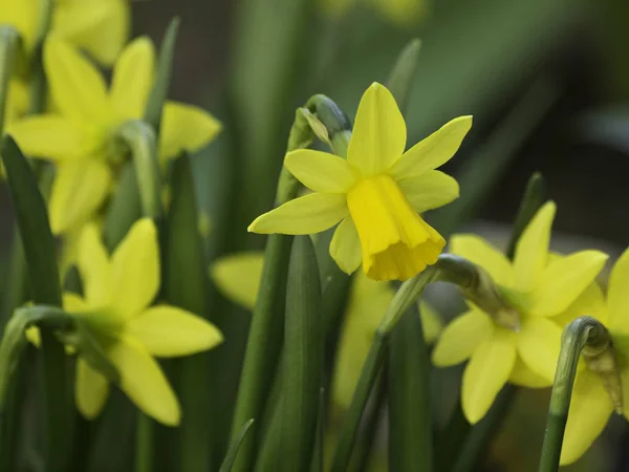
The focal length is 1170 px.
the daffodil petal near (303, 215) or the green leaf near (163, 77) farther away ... The green leaf.
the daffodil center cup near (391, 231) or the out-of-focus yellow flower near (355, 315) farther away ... The out-of-focus yellow flower.
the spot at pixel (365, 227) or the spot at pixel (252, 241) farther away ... The spot at pixel (252, 241).
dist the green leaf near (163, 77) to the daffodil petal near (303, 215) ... 9 cm.
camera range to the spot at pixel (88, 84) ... 31 cm.
